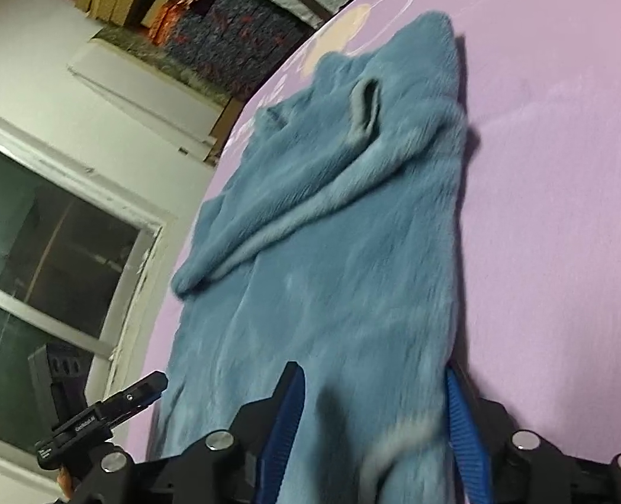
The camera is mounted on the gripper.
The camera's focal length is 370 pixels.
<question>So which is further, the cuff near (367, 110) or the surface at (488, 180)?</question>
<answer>the cuff near (367, 110)</answer>
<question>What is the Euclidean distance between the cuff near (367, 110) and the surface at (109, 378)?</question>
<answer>roughly 1363 millimeters</answer>
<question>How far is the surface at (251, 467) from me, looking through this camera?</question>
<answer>roughly 72 millimeters</answer>
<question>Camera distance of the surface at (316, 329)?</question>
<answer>roughly 165 millimeters</answer>
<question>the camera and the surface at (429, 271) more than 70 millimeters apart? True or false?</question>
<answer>true</answer>
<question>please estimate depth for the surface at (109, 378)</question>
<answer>roughly 1161 millimeters</answer>
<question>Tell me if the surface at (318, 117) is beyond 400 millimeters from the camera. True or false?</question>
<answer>false</answer>
